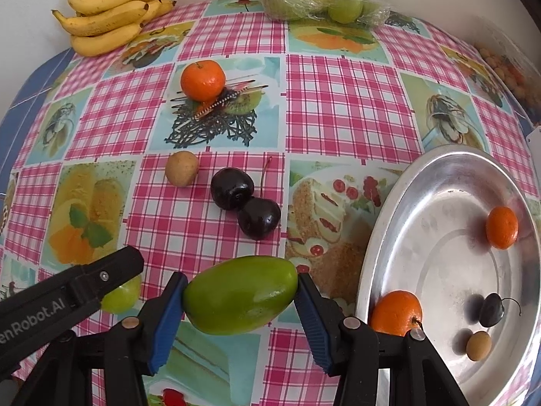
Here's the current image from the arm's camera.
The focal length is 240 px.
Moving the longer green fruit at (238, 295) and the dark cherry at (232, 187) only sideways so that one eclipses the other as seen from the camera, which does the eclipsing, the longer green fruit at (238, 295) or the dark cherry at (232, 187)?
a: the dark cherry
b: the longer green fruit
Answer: b
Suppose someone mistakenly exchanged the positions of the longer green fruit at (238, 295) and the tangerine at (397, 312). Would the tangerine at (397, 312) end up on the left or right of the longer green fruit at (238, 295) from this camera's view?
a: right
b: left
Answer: b
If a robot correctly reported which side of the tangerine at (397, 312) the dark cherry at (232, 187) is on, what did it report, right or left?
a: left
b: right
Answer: a
